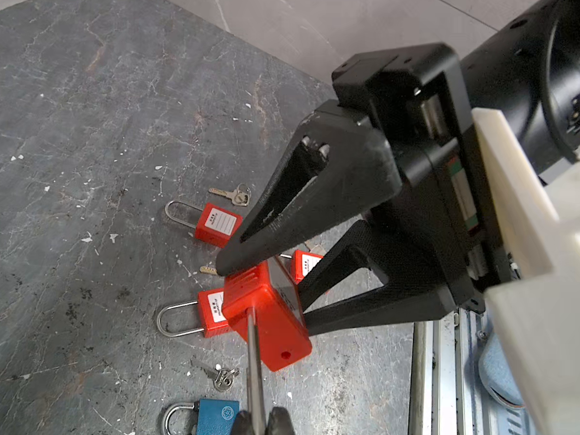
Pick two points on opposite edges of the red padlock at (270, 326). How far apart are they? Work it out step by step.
True size ~ 4.1 cm
Edges: (246, 271), (288, 365)
Apparent size = sqrt((288 - 246)**2 + (365 - 271)**2) = 103 px
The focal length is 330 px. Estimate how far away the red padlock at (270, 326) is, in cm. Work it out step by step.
Distance from the camera = focal length * true size / apparent size = 330 * 4.1 / 103 = 13.1 cm
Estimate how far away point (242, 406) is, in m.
0.29
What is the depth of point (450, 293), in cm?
13.1
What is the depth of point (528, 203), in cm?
8.0
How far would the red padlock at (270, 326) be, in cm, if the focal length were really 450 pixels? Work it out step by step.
Distance from the camera = focal length * true size / apparent size = 450 * 4.1 / 103 = 17.9 cm
